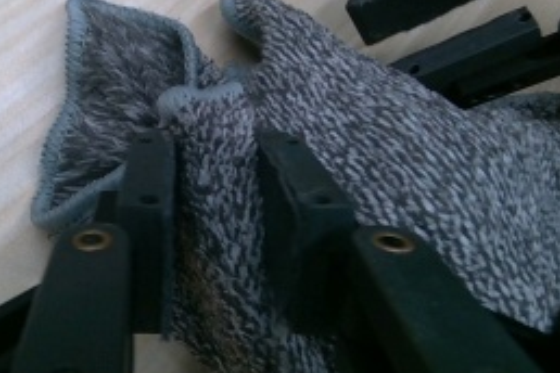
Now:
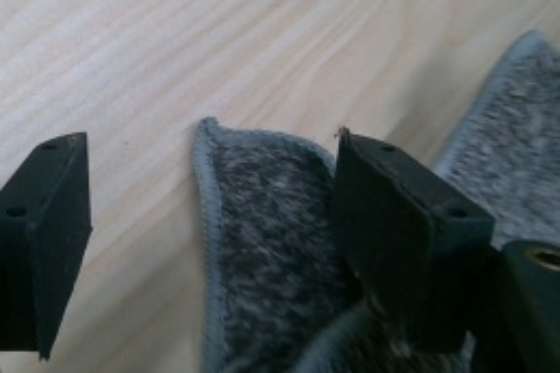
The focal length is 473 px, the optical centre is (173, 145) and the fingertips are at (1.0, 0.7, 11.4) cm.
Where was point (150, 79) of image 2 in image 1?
[24, 15]
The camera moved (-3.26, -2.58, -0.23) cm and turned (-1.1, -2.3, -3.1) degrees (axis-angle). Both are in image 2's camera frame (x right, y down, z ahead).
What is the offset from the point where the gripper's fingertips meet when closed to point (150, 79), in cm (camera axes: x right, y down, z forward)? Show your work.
Match in image 1: (24, 15)
Lens distortion: small
Corrected for the turn = (24, 15) rotated by (1.1, 2.3, 3.1) degrees = (51, -1)
Parallax in x = 51 - 150 = -99 px
Pixels from centre = 51 - 173 = -122 px
Depth = (focal length × move right - pixels from centre × move ahead) / parallax = (473 × (-3.26) - (-122) × (-0.23)) / (-99) = (-1541.98 - 28.06) / (-99) = -1570.04 / (-99) = 15.9 cm
Right of the camera = (x - centre x) × depth / focal length = (150 - 173) × 15.9 / 473 = -0.8 cm
Down from the camera = (y - centre y) × depth / focal length = (79 - 145) × 15.9 / 473 = -2.2 cm
From the fingertips = (right, down, depth) - fingertips = (-0.8, -2.2, 15.9) - (1.0, 0.7, 11.4) = (-1.8, -2.9, 4.5) cm
If I closed now, would that point be between the fingertips? no
